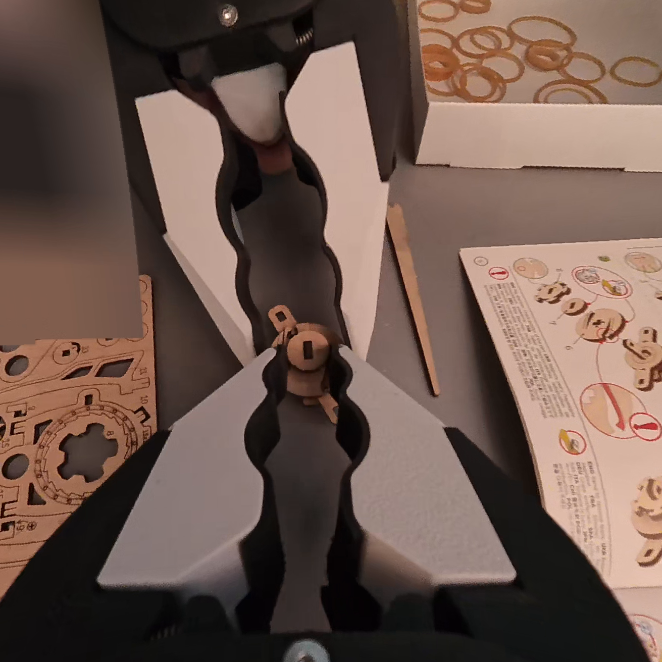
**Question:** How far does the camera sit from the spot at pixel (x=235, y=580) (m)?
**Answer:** 0.064 meters.

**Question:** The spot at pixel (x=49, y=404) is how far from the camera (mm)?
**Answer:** 161 millimeters.

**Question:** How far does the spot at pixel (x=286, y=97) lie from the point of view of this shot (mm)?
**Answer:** 136 millimeters.

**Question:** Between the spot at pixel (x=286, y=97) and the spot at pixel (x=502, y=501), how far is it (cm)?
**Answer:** 12.9 centimeters.

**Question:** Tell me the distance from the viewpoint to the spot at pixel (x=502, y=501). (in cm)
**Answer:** 7.4 centimeters.

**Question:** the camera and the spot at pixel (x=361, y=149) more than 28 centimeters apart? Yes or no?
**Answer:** No.

